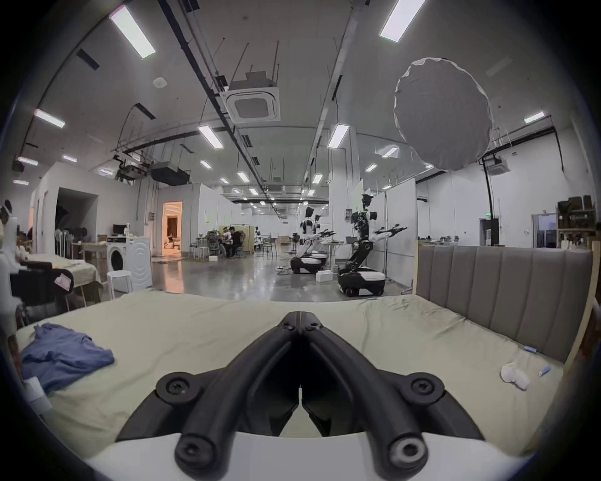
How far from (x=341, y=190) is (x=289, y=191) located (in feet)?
11.971

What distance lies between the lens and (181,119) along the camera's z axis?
4.461 m

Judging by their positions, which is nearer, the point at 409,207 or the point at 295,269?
the point at 409,207

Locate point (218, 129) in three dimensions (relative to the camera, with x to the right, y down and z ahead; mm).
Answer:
(-2119, -2893, 3748)

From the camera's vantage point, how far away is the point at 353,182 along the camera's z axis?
20.202 ft

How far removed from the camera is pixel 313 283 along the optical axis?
3357mm

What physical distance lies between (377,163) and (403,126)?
26.725 ft

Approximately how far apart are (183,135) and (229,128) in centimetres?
144.3

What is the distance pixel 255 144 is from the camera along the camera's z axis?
23.930 feet

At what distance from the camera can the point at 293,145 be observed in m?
7.443

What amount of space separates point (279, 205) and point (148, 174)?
6342mm

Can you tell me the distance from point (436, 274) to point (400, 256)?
7.079ft

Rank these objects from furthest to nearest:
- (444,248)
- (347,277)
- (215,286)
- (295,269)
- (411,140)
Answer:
(295,269), (215,286), (347,277), (411,140), (444,248)

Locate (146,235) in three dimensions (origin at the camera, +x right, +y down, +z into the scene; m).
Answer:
(-6.393, -0.246, 5.629)

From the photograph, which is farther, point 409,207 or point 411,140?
point 409,207

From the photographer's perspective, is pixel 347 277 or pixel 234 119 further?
pixel 234 119

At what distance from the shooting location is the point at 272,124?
5.938 meters

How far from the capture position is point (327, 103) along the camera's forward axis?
3.629 metres

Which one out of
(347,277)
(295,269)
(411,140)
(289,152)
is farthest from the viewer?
(289,152)

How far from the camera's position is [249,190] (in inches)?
342.82

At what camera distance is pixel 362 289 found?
2405 millimetres

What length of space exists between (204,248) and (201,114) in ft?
15.886

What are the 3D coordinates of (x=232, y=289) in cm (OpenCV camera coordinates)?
(-115.3, 82.8, 283.2)
